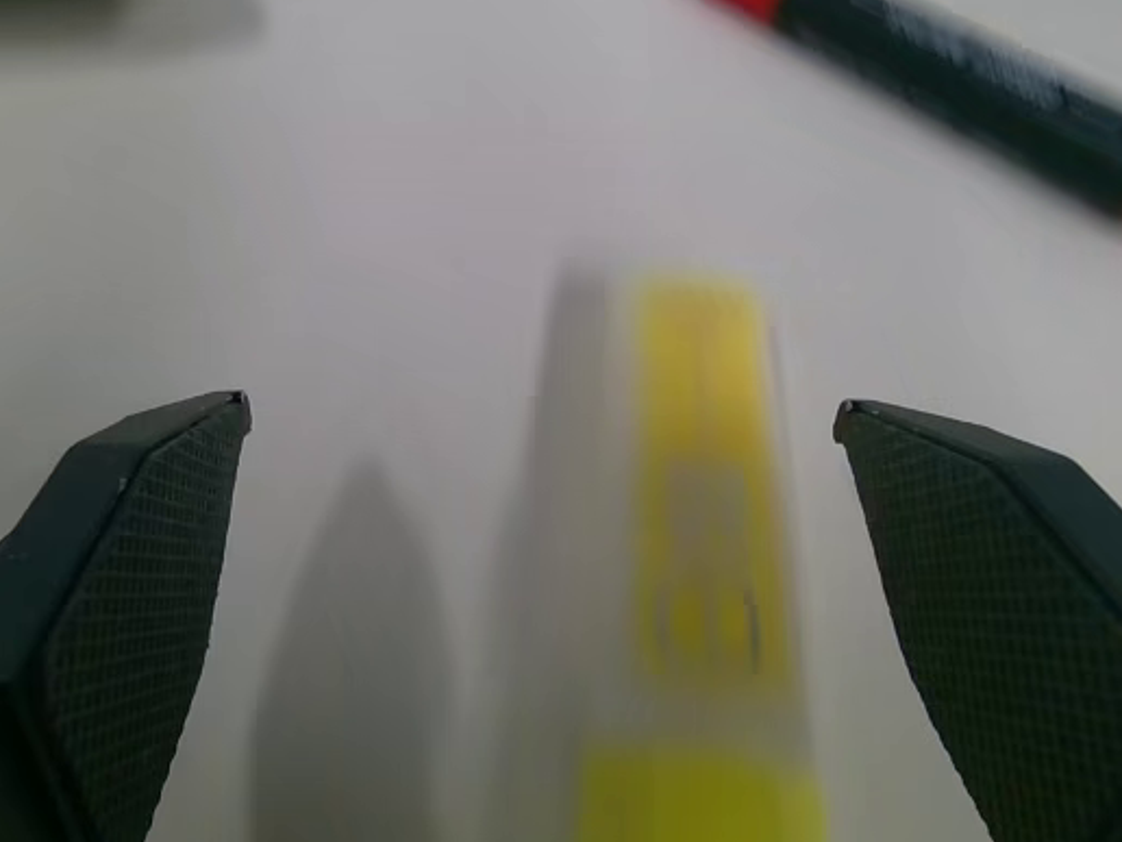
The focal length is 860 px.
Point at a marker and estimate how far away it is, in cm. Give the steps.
Position in the image: (983, 88)
Edge pixels: (914, 105), (961, 21)
Span in the image = √((961 − 914)² + (105 − 21)²) = 96 px
True span ≈ 2.2 cm
Distance = focal length × true span / span in the image = 860 × 2.2 / 96 = 19.7 cm
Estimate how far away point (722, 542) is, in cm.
11.6
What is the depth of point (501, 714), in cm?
10.6
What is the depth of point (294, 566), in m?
0.117
